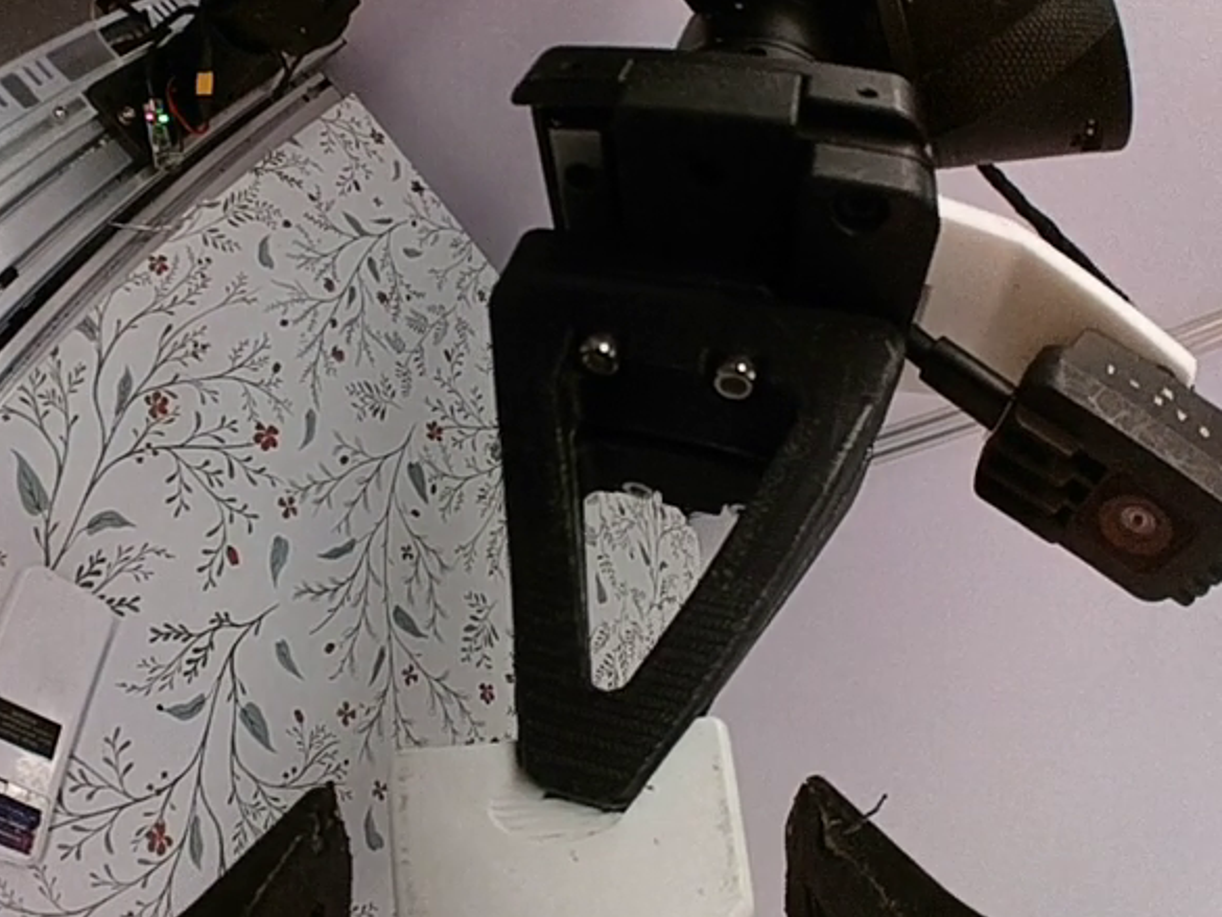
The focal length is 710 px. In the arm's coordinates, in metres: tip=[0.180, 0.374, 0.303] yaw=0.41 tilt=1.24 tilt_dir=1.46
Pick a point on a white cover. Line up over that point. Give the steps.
White cover: pixel (575, 878)
Spot straight below the gripper: (566, 819)
Offset right in the image ≈ -0.007 m
Offset up in the image ≈ -0.008 m
Image right, in the arm's axes = (cos(yaw), sin(yaw)) = (cos(0.41), sin(0.41)) = (0.917, 0.399)
Image up, in the arm's axes = (-sin(yaw), cos(yaw)) = (-0.399, 0.917)
Move = offset right × image right + offset up × image up = -0.007 × (0.917, 0.399) + (-0.008) × (-0.399, 0.917) = (-0.003, -0.010) m
Goal = tip + move = (0.180, 0.374) + (-0.003, -0.010) = (0.177, 0.364) m
Length of the move = √((-0.003)² + (-0.010)²) = 0.010 m
Already lined up (within 0.02 m)? 0.010 < 0.02, so yes
